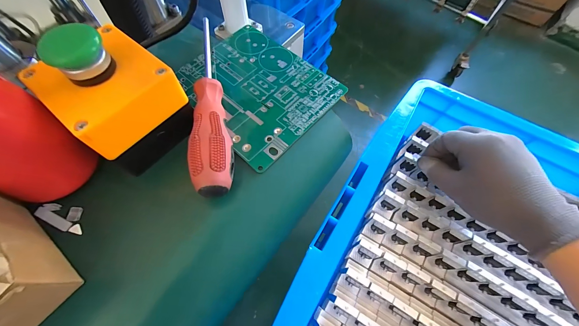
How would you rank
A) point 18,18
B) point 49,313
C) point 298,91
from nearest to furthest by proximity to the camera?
1. point 49,313
2. point 298,91
3. point 18,18

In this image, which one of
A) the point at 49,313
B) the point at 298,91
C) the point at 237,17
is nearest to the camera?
the point at 49,313

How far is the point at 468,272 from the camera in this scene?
0.266 metres

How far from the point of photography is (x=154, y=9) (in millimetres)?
407

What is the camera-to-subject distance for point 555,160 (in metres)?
0.302

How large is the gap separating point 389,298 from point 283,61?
0.877 feet

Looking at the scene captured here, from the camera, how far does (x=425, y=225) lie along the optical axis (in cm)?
30.2

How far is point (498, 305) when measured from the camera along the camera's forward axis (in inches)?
10.82

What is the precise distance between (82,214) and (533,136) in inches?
18.46

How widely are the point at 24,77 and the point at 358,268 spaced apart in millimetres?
343

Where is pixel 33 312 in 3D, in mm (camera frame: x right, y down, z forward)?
(-149, 87, 143)

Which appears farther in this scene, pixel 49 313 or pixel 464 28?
pixel 464 28

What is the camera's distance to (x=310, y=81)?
245mm

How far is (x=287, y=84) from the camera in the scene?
24.3 cm

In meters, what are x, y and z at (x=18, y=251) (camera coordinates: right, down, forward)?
(-0.150, 0.049, 0.137)

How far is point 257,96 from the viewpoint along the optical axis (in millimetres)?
236

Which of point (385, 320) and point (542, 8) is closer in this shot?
point (385, 320)

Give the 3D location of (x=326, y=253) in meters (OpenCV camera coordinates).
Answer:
(0.035, 0.087, 0.236)

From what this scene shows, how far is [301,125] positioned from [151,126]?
11.9 cm

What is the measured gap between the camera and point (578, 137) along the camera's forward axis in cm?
148.9

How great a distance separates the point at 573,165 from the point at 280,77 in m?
0.368

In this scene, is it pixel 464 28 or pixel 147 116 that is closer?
pixel 147 116

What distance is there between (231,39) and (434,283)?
338 millimetres
